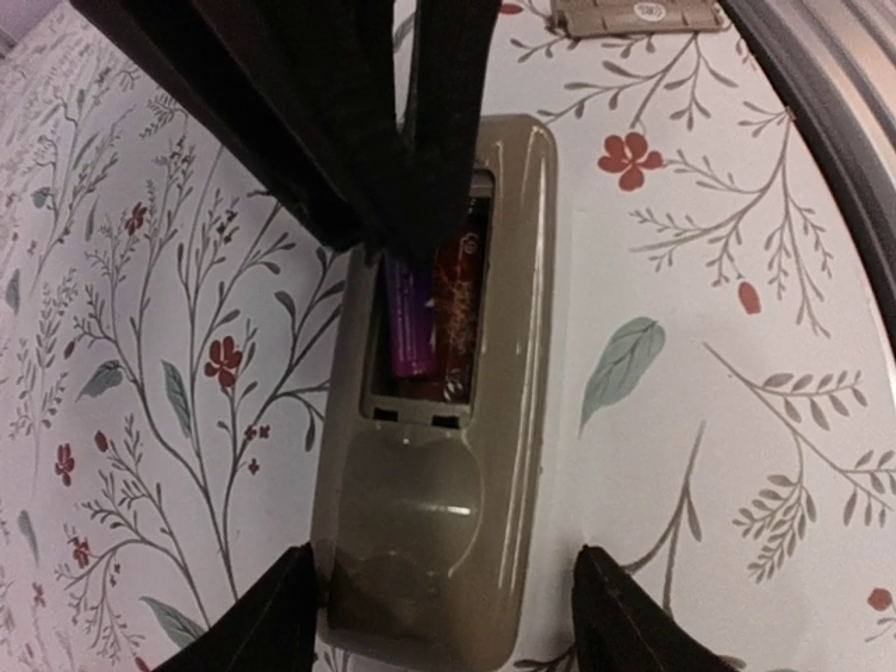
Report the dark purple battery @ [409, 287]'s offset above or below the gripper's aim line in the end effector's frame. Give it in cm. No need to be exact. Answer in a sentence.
You'd move 5 centimeters up.
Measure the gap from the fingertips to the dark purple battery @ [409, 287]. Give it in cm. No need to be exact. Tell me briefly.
Approximately 6 centimeters.
